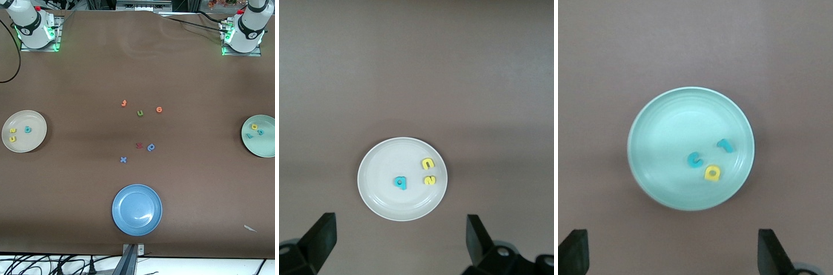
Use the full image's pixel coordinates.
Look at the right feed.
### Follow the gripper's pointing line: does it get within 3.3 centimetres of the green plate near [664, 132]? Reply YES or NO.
NO.

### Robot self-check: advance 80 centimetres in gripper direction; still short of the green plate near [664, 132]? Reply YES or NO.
NO.

